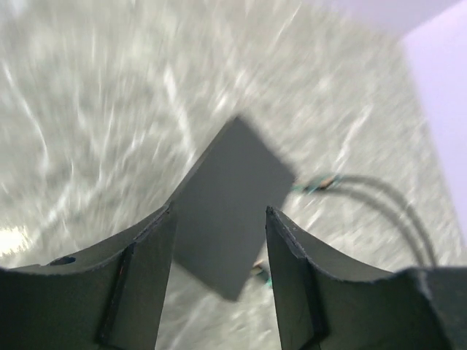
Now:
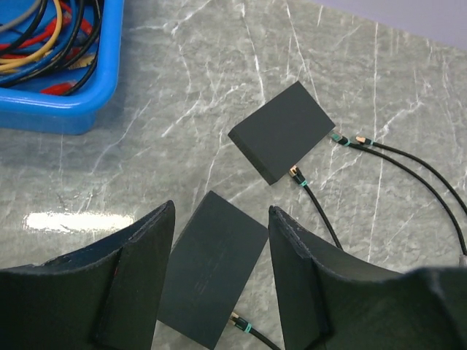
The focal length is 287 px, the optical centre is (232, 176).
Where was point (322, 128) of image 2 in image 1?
[283, 185]
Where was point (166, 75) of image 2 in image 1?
out of view
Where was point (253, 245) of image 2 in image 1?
out of view
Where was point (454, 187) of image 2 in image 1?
[409, 203]
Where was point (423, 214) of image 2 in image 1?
[390, 250]
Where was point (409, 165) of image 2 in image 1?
[370, 193]
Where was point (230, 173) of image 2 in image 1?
hidden
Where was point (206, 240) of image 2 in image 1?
out of view
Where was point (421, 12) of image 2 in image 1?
out of view
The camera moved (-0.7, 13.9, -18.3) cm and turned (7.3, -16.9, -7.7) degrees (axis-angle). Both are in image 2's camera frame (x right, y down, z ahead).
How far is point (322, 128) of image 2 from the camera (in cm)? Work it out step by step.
Match in image 1: (283, 185)
Lens distortion: small
With the camera's turn undone = (283, 185) rotated by (-7.3, 16.9, 7.7) degrees = (375, 239)
Parallax in y = 239 - 128 = 111 px
Pixels from centre = 239 - 176 = 63 px
Depth = (focal length * move down - pixels from centre * move ahead) / parallax = (287 * 13.9 - 63 * (-18.3)) / 111 = (3989.3 - (-1152.9)) / 111 = 5142.2 / 111 = 46.3 cm
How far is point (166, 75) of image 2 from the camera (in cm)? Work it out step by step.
Match in image 1: out of view, so can't triangulate
Depth by eye: about 42.1 cm
